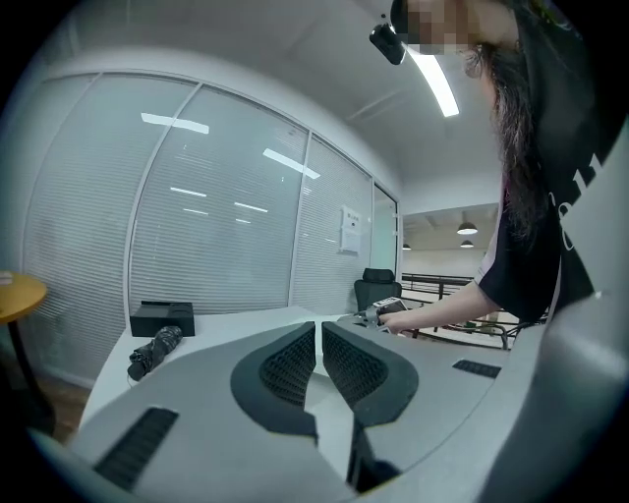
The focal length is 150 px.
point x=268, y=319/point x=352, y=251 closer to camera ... Point x=268, y=319
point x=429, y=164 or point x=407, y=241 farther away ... Point x=407, y=241
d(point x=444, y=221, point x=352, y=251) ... 5.0 m
